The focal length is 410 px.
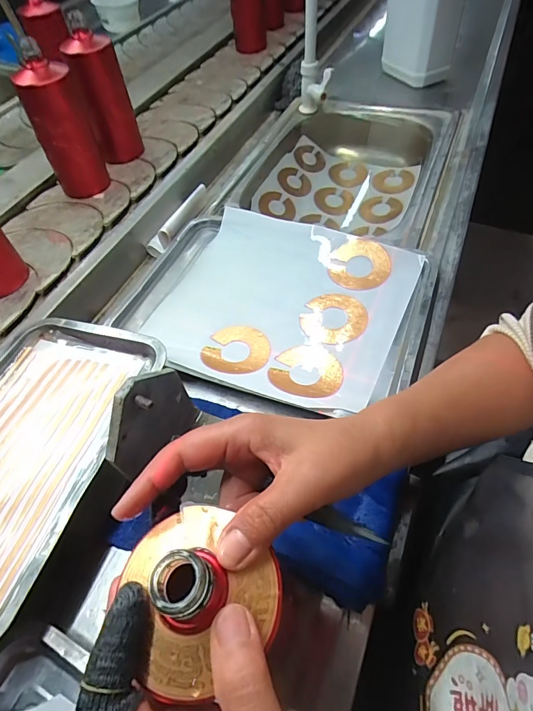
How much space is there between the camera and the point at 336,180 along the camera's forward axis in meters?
0.783

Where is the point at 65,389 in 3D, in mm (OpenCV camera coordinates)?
(-220, 38, 446)

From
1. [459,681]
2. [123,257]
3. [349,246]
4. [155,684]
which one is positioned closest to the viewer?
[155,684]

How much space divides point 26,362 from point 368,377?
392 mm

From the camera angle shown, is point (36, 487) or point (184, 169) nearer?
point (36, 487)

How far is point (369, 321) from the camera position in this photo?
50.9 centimetres

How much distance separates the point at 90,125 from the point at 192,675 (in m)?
0.771

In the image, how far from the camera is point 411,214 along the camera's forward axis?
62.3cm

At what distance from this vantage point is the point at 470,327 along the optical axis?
132.7 cm

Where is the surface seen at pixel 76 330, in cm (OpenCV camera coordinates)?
(-22.4, -2.9, 48.1)

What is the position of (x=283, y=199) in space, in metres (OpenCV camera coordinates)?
(0.031, -0.288, 0.751)

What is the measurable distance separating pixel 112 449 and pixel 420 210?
21.65 inches

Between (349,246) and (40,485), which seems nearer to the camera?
(40,485)

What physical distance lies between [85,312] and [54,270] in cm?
7.9

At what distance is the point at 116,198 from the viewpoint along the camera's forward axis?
692 mm

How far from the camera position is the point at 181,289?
585mm

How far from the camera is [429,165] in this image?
2.295 ft

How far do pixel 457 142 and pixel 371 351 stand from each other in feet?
1.667

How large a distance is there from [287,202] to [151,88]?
642mm

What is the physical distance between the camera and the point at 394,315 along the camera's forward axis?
514 mm

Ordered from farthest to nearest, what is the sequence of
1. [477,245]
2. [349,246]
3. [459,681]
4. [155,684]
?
[477,245] → [349,246] → [459,681] → [155,684]

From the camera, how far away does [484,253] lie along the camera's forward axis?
115.9cm

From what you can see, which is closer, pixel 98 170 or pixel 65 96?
pixel 65 96
